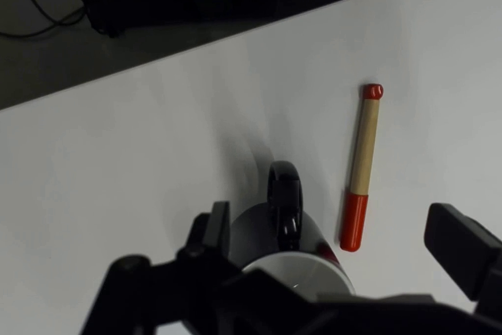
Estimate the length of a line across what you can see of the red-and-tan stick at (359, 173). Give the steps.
Real size ≈ 13.9 cm
Opposite edges: (349, 251), (372, 84)
Apparent size = √((372 − 349)² + (251 − 84)²) = 169 px
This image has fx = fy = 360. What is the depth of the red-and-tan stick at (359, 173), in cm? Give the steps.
Depth = focal length × real size / apparent size = 360 × 13.9 / 169 = 29.6 cm
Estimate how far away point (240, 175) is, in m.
0.31
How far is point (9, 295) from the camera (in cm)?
32.8
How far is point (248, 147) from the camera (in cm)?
30.8
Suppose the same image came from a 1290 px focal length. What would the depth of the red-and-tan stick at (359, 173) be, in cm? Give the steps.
Depth = focal length × real size / apparent size = 1290 × 13.9 / 169 = 106.1 cm
